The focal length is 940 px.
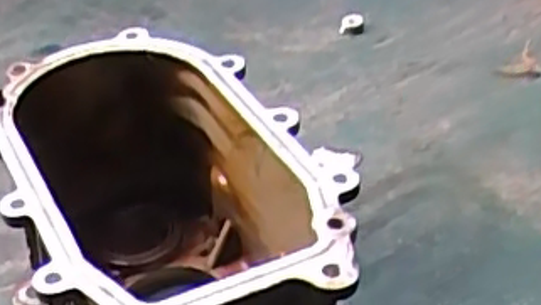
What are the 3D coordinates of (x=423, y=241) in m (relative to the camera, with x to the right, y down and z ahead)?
(0.101, 0.060, 0.638)

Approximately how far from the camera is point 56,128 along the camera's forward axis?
0.638 meters

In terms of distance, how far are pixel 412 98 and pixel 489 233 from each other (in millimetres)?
176

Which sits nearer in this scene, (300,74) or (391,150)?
(391,150)

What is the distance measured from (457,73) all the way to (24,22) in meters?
0.408

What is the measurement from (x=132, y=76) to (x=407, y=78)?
28.1 centimetres

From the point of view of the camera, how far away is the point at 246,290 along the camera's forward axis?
0.425m

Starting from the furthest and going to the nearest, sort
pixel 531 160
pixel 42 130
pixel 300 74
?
1. pixel 300 74
2. pixel 531 160
3. pixel 42 130

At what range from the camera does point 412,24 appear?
0.881 meters

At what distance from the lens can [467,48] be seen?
0.837 metres

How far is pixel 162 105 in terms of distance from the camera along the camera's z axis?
62.9 cm

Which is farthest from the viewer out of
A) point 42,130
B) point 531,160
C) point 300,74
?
point 300,74

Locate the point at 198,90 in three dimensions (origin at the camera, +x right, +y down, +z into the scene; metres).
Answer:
(-0.047, -0.040, 0.603)

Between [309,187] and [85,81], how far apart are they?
0.672 ft

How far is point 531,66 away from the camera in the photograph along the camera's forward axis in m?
0.818

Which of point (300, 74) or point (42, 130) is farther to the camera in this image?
point (300, 74)

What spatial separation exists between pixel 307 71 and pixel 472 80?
13.6 cm

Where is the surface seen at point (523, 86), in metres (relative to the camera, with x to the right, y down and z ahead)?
(0.203, -0.052, 0.796)

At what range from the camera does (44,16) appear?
911 mm

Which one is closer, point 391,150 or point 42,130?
point 42,130

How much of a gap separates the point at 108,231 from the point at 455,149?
10.47 inches

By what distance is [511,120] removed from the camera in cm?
74.4

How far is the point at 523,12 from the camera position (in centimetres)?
89.8
